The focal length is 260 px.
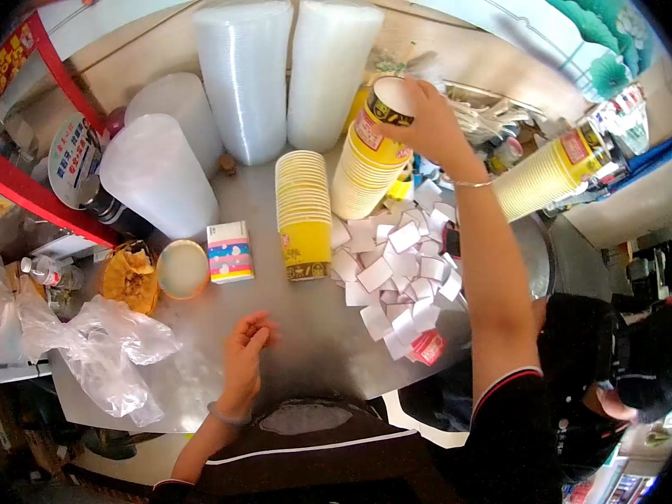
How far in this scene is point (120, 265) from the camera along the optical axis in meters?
0.452

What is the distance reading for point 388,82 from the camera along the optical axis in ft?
0.986

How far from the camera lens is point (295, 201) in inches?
19.85

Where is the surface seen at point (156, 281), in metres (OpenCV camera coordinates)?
(-0.386, 0.064, 0.454)

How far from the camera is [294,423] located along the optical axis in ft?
0.894

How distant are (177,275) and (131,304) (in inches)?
6.03

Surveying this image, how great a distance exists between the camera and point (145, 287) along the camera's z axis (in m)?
0.463

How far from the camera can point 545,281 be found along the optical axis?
2.345 ft

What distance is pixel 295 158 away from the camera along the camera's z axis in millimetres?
510

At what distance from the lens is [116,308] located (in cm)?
37.1

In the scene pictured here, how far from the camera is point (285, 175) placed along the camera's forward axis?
513mm

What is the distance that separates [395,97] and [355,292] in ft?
1.329

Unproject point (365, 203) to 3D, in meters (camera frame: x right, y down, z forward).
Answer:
(0.065, -0.108, 0.565)

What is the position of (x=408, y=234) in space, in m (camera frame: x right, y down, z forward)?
(0.178, -0.044, 0.614)
